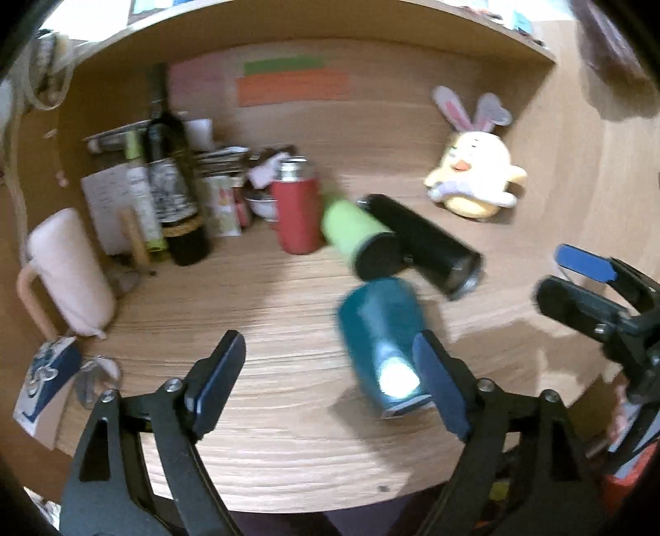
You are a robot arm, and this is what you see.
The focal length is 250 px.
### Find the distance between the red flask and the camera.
30.0 centimeters, roughly.

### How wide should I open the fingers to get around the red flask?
It measures about 5.9 centimeters.

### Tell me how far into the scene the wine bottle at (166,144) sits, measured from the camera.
Estimated at 24.4 centimeters.

